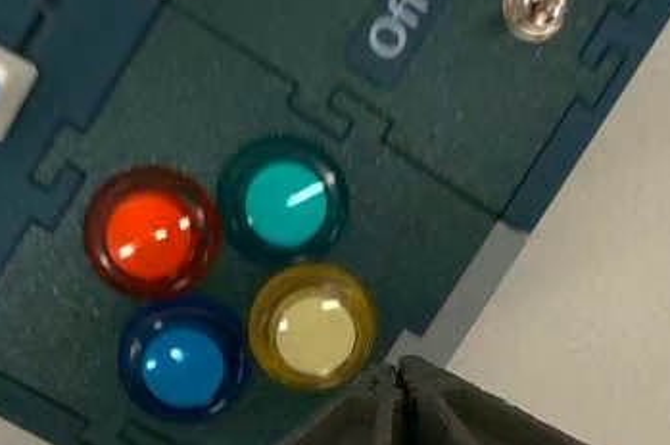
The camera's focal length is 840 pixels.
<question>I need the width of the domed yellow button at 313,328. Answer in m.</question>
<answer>roughly 0.033 meters</answer>
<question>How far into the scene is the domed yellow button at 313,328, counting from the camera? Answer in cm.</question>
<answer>20.9 centimeters or so.</answer>
